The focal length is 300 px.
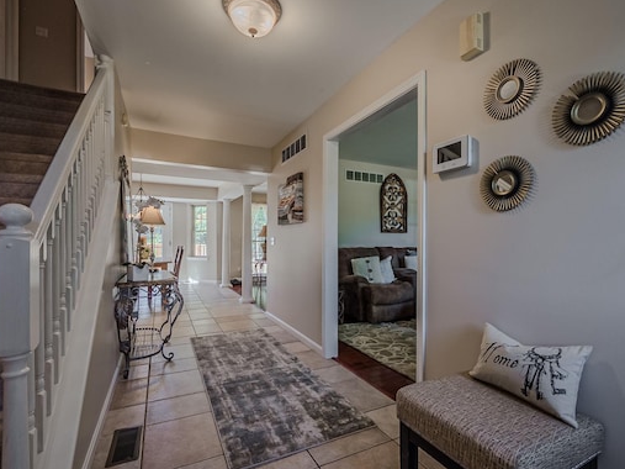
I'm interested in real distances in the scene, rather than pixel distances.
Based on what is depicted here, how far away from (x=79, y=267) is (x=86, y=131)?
793 millimetres

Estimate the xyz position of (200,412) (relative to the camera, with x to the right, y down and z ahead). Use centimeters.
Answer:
(-78, 124, 208)

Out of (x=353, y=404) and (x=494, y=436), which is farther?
(x=353, y=404)

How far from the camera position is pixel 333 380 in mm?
2504

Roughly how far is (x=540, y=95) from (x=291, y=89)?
7.08 feet

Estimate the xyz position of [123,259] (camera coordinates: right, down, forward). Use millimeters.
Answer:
(-1840, 252, 2978)

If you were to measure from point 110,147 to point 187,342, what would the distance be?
7.43 feet

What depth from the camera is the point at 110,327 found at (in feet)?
7.69

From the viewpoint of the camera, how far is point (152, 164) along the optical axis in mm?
4446

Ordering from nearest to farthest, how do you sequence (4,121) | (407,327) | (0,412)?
(0,412) → (4,121) → (407,327)

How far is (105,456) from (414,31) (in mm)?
3212

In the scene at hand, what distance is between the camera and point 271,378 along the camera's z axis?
2.56 metres

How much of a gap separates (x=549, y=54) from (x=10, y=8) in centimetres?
523

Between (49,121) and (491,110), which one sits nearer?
(491,110)

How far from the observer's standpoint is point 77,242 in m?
1.61

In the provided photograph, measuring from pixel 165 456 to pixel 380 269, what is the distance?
3.43 metres

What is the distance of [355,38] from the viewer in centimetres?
219

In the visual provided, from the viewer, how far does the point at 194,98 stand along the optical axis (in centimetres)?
308

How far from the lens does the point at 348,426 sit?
188cm

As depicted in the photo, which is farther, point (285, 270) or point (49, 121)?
point (285, 270)

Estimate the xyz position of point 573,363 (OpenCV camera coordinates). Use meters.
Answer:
(1.01, 0.50, 1.10)

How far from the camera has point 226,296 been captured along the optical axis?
20.8 feet

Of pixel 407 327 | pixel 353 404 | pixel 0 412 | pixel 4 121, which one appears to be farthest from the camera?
pixel 407 327
